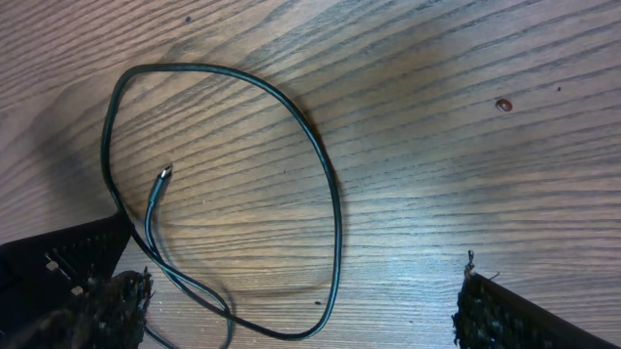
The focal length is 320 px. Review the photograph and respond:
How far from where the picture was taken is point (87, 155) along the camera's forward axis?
24.8 centimetres

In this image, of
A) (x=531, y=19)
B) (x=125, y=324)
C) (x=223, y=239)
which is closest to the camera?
(x=125, y=324)

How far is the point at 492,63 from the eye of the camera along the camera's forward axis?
0.155 metres

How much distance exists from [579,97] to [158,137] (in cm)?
24.7

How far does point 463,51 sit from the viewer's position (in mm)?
156

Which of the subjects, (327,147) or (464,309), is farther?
(327,147)

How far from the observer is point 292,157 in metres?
0.204

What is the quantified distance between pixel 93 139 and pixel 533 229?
307 mm

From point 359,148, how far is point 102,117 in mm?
188

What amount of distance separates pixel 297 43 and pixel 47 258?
0.636 feet

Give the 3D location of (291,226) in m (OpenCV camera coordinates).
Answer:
(-0.013, 0.037, 0.226)

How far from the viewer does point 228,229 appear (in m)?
0.242

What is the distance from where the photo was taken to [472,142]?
0.566 feet

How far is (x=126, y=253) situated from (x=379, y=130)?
25.1 cm

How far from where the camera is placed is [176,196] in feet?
0.793

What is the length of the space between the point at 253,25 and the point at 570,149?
0.180 m

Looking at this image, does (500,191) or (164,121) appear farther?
(164,121)

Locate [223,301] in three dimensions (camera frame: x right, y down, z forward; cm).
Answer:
(-7.6, 11.2, 27.7)

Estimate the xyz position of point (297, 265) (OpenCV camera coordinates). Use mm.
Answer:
(-10, 69, 239)

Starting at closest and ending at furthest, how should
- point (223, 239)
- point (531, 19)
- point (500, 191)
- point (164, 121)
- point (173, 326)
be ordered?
point (531, 19) → point (500, 191) → point (164, 121) → point (223, 239) → point (173, 326)

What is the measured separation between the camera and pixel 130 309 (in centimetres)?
8.4

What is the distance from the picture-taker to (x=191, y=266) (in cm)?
27.0

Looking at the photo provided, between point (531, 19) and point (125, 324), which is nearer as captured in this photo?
point (125, 324)
